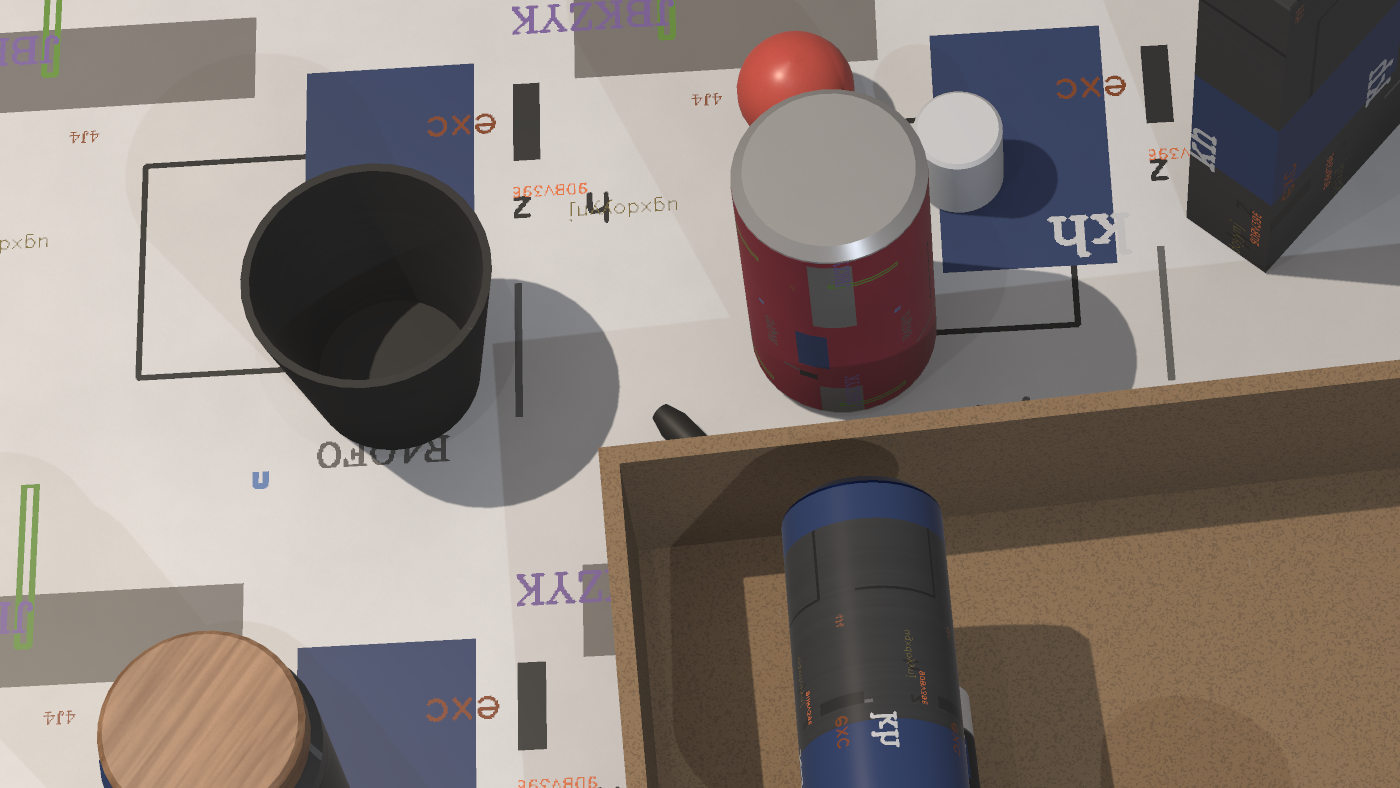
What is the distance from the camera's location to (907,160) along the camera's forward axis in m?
1.425

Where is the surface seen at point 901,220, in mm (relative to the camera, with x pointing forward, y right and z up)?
(1418, 67, 57)

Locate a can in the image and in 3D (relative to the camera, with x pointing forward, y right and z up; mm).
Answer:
[836,249], at (1414, 45, 48)

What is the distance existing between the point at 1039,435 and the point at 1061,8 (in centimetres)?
21.3

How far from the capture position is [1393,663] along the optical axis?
146.1 centimetres

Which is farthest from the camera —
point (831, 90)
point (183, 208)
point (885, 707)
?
point (183, 208)

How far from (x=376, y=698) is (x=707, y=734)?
117 millimetres

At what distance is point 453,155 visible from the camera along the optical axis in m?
1.580

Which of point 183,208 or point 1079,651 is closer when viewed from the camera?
point 1079,651

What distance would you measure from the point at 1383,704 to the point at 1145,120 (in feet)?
0.796

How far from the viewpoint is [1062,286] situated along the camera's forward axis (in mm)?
1537

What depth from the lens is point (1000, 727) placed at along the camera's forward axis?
1462 millimetres

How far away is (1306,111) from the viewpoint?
1.453m

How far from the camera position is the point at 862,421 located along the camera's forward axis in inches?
56.56

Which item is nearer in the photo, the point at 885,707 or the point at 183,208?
the point at 885,707

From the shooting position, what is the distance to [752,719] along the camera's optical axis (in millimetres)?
1470

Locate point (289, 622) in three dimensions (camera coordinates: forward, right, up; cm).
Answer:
(150.2, -14.4, -8.0)

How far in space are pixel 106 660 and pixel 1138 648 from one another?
359 millimetres
